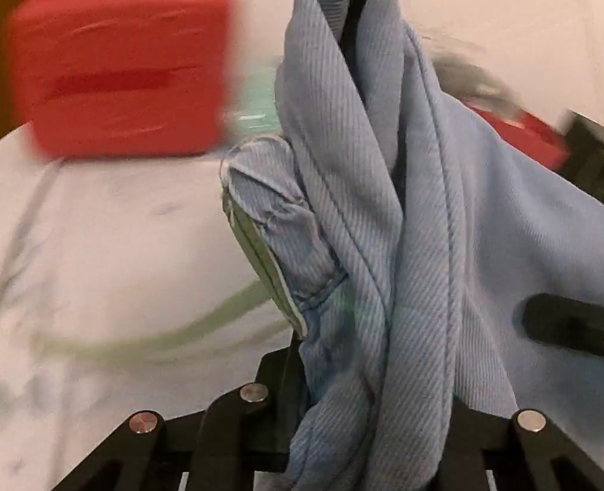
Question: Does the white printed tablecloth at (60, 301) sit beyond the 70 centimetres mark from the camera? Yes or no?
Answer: no

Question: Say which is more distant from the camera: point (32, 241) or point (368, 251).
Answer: point (32, 241)

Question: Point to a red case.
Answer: (119, 65)

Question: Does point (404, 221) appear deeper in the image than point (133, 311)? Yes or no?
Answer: no

